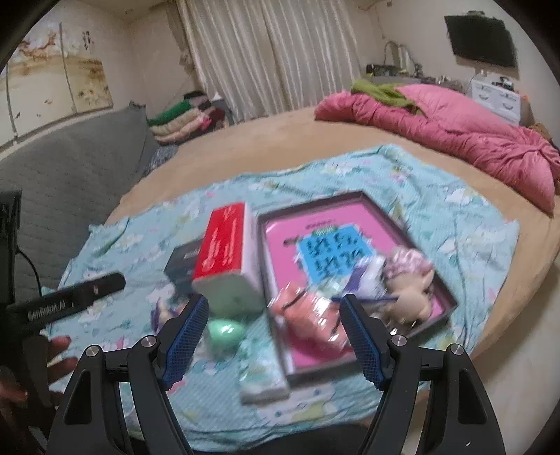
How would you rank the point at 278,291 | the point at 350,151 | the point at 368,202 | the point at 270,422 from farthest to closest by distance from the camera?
the point at 350,151 > the point at 368,202 > the point at 278,291 > the point at 270,422

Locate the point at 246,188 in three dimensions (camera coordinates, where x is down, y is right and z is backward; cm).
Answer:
(-15.0, -8.7, -61.4)

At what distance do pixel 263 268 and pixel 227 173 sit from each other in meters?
0.524

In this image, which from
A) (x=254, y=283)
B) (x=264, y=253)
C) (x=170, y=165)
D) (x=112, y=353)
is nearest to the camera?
(x=112, y=353)

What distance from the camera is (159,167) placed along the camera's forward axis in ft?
3.885

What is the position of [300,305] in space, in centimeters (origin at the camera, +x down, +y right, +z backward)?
(7.2, 2.7, -22.8)

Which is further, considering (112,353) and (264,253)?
(264,253)

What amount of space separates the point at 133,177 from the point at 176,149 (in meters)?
0.499

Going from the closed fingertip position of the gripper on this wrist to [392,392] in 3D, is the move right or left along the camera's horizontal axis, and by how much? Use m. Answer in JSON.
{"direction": "right", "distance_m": 0.036}

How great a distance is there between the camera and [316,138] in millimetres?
847

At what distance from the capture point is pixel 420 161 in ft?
1.587

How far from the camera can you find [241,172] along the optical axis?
702 mm

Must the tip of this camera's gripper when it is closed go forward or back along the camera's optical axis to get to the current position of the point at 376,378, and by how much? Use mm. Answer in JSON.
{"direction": "back", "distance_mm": 67}

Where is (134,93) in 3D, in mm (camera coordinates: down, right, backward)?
(-1634, -1589, -1611)

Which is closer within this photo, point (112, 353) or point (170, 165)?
point (112, 353)

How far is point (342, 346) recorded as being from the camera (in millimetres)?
195

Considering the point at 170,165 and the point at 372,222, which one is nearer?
the point at 372,222

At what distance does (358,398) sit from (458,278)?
0.734 ft

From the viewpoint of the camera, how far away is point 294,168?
63.8cm

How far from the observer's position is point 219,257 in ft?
0.898

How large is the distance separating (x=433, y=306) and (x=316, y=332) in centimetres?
16.7

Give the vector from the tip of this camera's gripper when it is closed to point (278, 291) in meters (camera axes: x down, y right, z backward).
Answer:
(0.038, 0.002, -0.178)

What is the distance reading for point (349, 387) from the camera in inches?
7.28

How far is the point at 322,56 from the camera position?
82.15 inches

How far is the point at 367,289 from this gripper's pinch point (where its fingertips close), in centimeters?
11.5

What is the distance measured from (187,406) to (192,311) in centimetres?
21.4

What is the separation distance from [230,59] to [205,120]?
119.2 centimetres
